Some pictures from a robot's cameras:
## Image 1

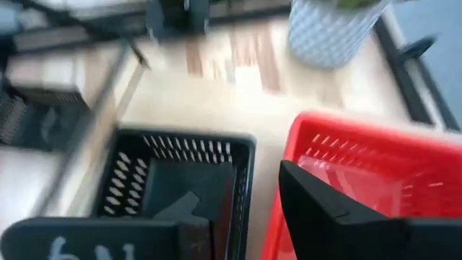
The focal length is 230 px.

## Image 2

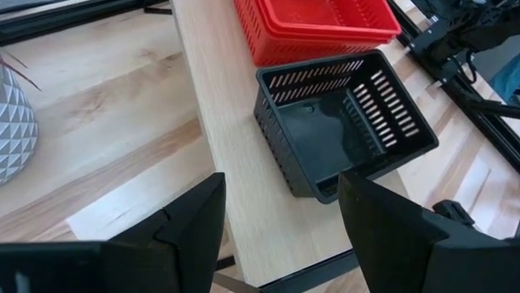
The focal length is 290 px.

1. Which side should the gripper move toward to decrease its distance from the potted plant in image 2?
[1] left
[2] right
1
